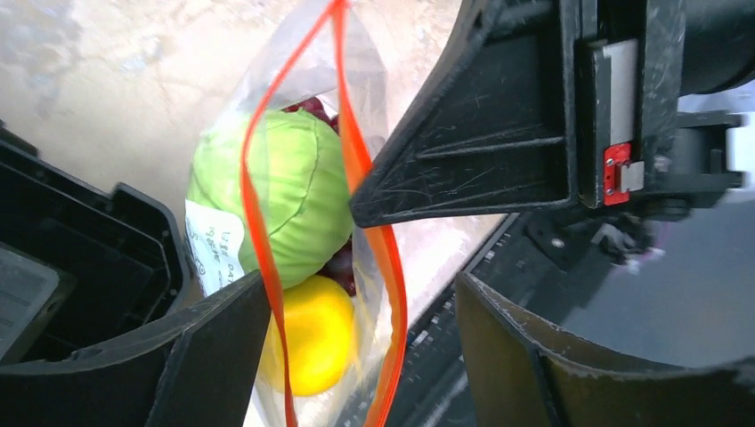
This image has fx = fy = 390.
Relative to my gripper, is the yellow lemon on the left or the right?
The yellow lemon? left.

how far forward along the tool axis is the yellow lemon relative to the finger tips
Round it.
I'd say 3 centimeters.

